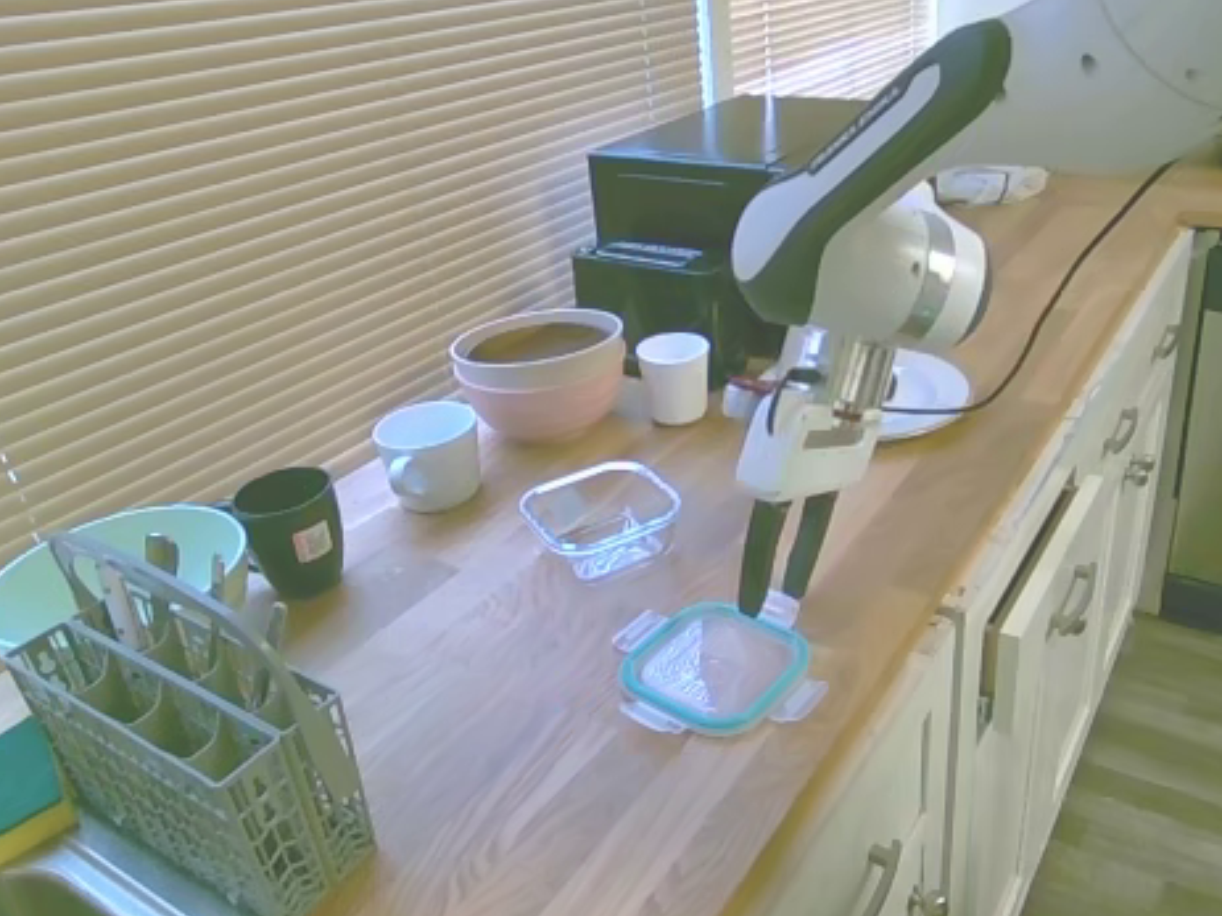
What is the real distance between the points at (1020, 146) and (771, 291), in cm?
18.6
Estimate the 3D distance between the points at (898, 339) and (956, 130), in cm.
19.0
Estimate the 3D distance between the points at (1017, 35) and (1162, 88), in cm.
8.1
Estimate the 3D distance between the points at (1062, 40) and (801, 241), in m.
0.193
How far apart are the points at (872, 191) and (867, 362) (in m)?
0.208
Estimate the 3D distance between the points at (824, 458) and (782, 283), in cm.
19.5
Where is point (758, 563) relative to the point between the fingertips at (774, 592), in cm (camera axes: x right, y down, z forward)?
-1.5, -3.1, -5.3
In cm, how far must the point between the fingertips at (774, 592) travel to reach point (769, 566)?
6.4
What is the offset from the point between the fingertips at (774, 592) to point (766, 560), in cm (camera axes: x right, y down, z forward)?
-0.9, -3.4, -5.6
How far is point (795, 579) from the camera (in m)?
0.886
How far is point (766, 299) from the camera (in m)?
0.678
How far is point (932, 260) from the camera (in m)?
0.685
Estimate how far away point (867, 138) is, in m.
0.600
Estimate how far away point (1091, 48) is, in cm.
50.3
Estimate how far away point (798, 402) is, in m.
0.746
